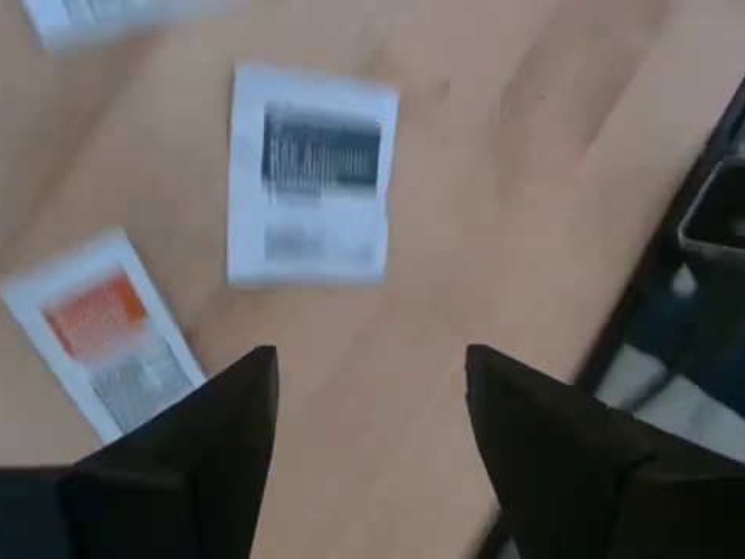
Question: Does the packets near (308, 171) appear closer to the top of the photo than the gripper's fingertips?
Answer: yes

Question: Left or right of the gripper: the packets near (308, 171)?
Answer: left

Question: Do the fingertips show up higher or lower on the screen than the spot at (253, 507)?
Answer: higher

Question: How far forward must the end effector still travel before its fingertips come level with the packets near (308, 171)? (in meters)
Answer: roughly 0.049 m

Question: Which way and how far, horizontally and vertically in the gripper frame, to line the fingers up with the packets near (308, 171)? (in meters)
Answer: left by 0.017 m; up by 0.037 m

